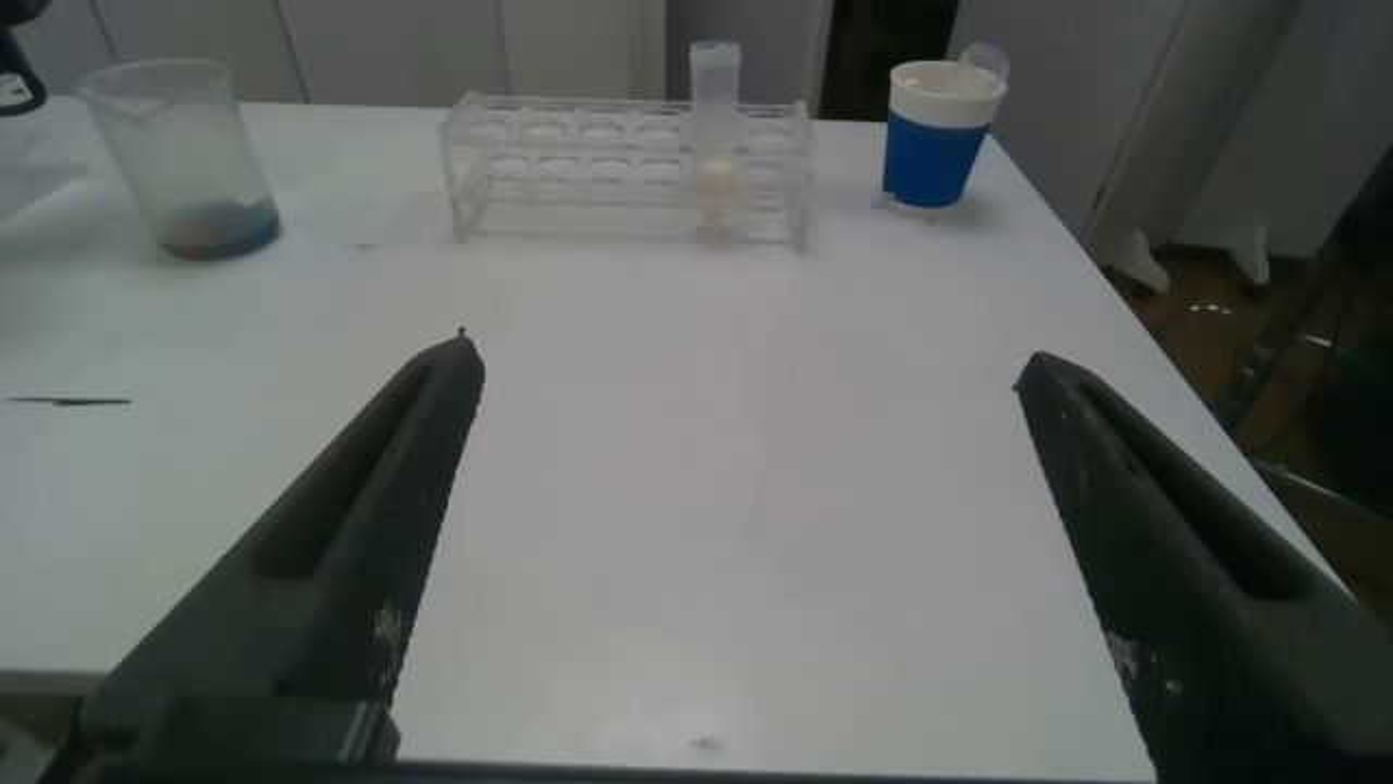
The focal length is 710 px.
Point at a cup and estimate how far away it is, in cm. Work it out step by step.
Position in the image: (162, 101)
Edge pixels: (145, 62), (213, 257)
Span in the image = √((213 - 145)² + (257 - 62)²) = 207 px
Physical span ≈ 12.1 cm
Depth = focal length × physical span / span in the image = 710 × 12.1 / 207 = 41.5 cm
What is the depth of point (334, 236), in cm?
48.1
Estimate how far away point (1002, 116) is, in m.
1.521
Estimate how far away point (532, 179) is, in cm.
49.7
